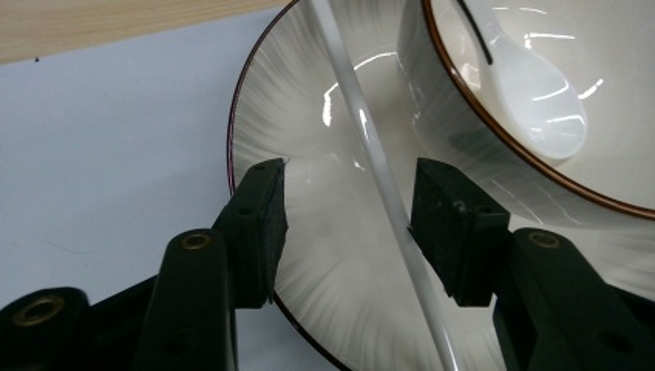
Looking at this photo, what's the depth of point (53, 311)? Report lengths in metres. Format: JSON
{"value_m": 0.056}

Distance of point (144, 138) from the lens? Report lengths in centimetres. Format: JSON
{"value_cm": 14.1}

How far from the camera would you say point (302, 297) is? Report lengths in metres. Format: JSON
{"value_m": 0.110}

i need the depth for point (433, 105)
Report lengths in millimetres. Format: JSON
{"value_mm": 93}

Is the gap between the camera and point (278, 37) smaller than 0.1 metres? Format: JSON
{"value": false}

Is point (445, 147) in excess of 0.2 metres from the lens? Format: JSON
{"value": false}

